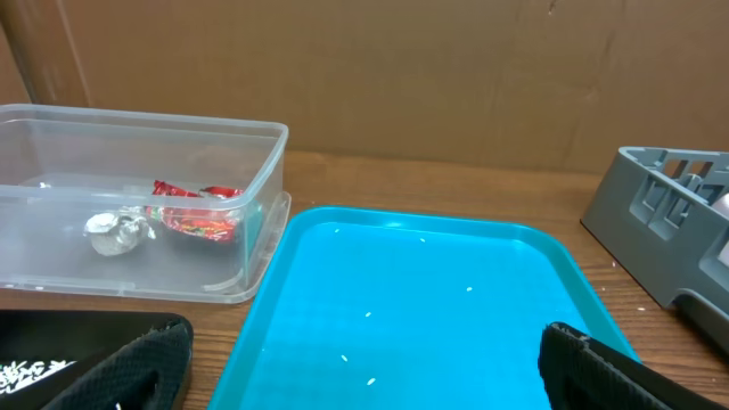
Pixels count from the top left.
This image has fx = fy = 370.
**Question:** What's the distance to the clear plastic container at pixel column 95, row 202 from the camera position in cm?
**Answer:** about 25.5 cm

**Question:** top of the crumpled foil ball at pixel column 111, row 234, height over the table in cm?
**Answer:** about 9.1 cm

